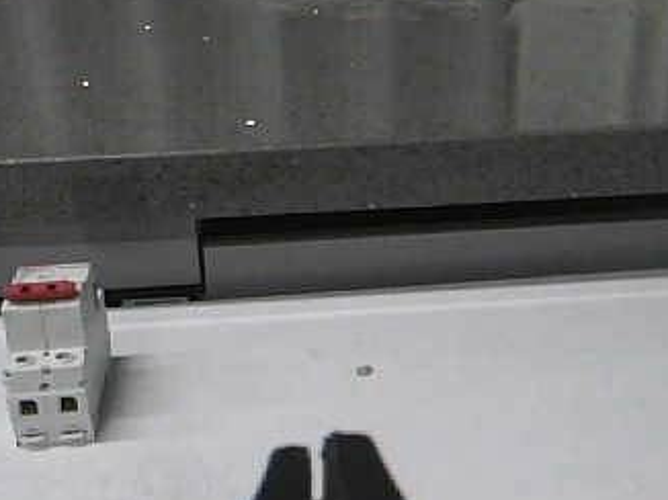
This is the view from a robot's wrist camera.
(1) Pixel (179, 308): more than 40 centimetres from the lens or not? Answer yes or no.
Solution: Yes
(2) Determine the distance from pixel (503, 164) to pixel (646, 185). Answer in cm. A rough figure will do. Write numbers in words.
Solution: Eight centimetres
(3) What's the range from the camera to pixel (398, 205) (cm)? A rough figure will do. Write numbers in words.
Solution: Fifty-six centimetres
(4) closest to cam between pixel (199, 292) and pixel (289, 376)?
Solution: Pixel (289, 376)
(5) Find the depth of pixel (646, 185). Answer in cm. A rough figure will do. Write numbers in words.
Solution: Fifty-seven centimetres
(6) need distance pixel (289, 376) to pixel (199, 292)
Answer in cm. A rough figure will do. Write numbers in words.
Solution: Eleven centimetres
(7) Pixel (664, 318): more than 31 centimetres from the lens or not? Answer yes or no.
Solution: Yes
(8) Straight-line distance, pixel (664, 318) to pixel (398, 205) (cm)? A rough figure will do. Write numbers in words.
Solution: Sixteen centimetres
